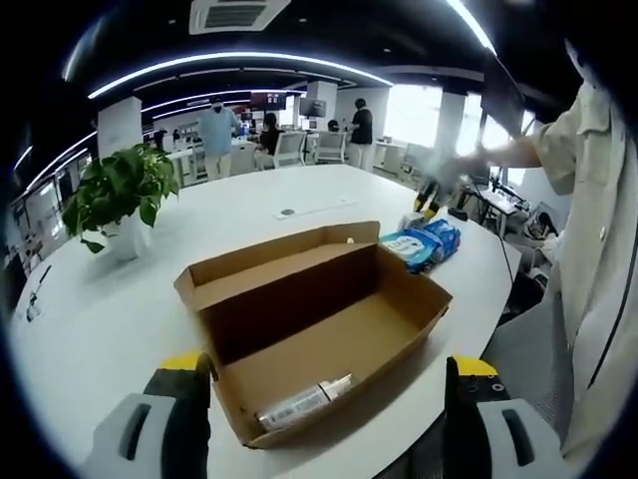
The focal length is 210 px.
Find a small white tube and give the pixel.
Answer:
[297, 401]

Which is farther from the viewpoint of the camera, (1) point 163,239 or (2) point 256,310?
(1) point 163,239

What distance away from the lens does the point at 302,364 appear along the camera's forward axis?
249mm

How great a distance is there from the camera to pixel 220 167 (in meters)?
2.290

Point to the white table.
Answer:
[110,319]

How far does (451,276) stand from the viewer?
426 millimetres

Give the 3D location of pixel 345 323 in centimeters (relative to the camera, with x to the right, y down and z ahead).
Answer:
(2.5, 9.6, 31.0)

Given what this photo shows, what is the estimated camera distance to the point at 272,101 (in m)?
2.422

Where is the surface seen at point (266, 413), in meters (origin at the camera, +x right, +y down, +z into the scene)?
(-0.065, 0.159, 0.170)

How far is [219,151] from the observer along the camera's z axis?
2.115m

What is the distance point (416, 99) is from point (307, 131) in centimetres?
286.3

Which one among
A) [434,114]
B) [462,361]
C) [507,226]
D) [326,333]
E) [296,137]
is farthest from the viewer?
[434,114]

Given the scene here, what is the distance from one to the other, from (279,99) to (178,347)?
347.7 cm

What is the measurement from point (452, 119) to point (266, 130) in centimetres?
373.2

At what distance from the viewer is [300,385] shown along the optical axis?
0.737 ft

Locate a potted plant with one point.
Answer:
(115, 200)

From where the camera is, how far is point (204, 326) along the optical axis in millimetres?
205

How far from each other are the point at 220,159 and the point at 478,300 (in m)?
2.896

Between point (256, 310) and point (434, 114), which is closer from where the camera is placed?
point (256, 310)

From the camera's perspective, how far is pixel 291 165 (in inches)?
100.17

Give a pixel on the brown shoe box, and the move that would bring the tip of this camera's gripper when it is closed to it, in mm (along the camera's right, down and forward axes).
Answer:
(329, 324), offset (3, 46, 182)
